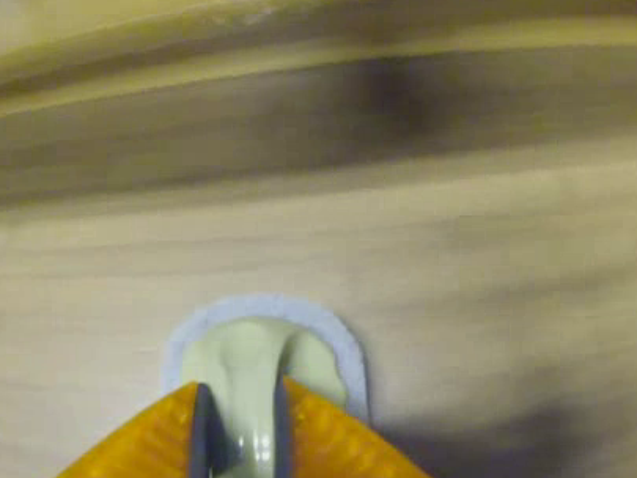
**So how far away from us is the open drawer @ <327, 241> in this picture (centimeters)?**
22.8 centimeters

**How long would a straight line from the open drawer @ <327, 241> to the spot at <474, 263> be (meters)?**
0.065 meters

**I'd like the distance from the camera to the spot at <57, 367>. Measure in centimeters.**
20.4 centimeters

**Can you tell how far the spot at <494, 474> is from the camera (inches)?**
6.6 inches

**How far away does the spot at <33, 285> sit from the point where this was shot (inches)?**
9.0 inches

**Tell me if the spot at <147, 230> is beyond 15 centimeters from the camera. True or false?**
true

